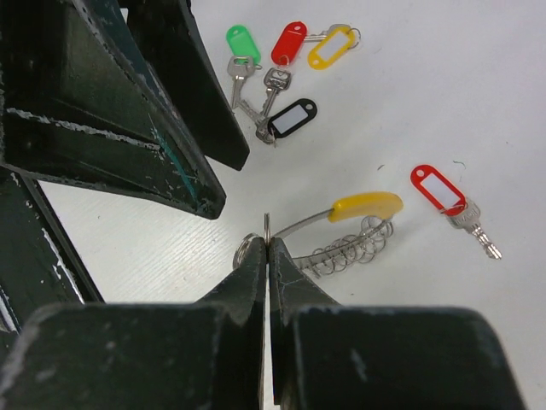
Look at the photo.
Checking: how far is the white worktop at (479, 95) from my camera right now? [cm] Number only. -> 27.6
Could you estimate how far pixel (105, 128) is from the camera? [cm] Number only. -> 11.8
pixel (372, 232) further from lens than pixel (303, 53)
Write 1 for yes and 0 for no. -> 0
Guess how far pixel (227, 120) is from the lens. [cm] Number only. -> 16.8
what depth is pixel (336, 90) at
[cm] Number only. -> 29.4
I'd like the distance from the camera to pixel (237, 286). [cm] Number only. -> 9.0
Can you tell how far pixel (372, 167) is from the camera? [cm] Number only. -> 27.6
